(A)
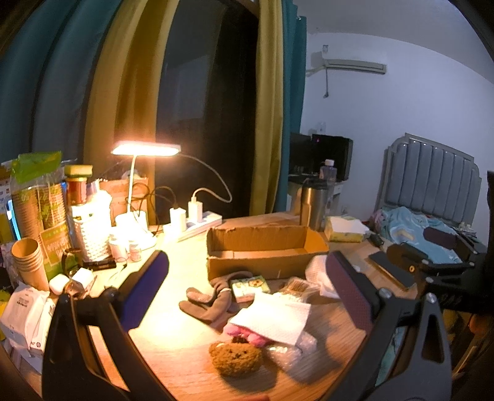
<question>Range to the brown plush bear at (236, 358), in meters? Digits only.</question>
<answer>0.174</answer>
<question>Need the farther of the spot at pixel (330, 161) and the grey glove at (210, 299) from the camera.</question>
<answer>spot at pixel (330, 161)</answer>
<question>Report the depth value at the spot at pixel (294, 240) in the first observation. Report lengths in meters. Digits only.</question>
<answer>0.485</answer>
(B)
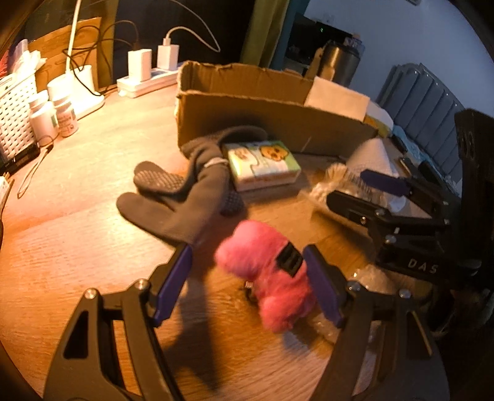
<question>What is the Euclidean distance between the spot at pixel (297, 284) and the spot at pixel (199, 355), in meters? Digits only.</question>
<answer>0.075</answer>
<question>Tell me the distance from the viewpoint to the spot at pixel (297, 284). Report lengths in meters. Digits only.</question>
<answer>0.096</answer>
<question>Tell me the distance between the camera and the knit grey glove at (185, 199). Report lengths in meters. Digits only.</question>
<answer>0.140</answer>
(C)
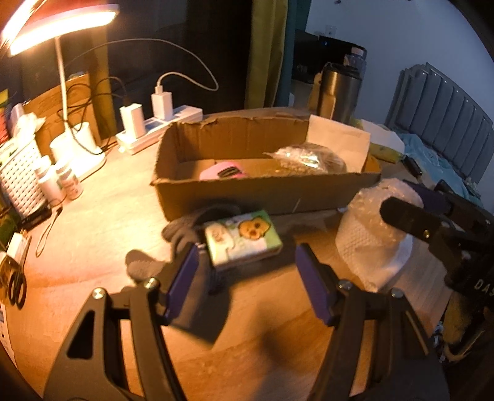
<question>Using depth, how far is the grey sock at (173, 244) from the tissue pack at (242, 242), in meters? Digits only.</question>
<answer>0.061</answer>
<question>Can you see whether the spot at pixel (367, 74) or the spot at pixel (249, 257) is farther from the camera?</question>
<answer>spot at pixel (367, 74)</answer>
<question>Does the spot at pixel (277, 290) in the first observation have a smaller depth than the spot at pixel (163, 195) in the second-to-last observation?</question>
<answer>No.</answer>
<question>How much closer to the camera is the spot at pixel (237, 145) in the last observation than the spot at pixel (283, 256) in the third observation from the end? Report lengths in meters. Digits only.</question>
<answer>0.073</answer>
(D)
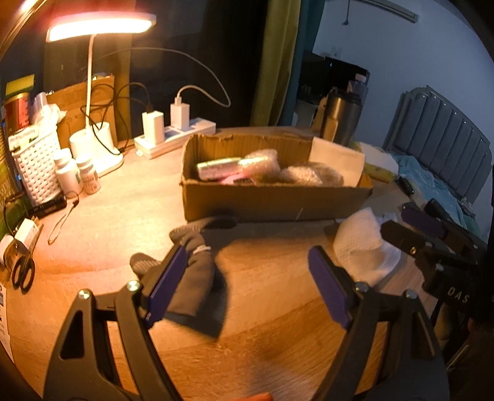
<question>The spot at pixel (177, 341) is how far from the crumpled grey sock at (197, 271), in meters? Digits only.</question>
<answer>0.071</answer>
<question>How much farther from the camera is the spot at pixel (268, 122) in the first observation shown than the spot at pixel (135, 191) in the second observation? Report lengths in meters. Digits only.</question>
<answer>0.905</answer>
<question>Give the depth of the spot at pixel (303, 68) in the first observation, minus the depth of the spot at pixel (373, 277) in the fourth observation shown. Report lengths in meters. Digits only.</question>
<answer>1.282</answer>
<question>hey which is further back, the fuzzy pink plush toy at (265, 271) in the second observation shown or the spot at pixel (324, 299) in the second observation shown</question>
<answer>fuzzy pink plush toy at (265, 271) in the second observation shown</answer>
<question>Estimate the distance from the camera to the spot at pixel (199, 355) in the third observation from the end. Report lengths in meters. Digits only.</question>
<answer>0.083</answer>
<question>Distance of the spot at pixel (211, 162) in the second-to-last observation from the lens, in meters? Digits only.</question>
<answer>0.270</answer>
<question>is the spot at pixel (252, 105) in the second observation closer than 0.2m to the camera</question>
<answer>Yes.</answer>
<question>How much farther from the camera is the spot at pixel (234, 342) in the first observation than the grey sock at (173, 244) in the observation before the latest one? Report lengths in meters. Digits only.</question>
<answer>0.072</answer>
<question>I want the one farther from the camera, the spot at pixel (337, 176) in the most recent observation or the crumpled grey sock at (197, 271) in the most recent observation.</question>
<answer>spot at pixel (337, 176) in the most recent observation</answer>
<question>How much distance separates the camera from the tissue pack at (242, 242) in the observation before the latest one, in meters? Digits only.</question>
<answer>0.163</answer>
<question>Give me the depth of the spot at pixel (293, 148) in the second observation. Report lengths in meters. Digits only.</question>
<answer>0.218</answer>
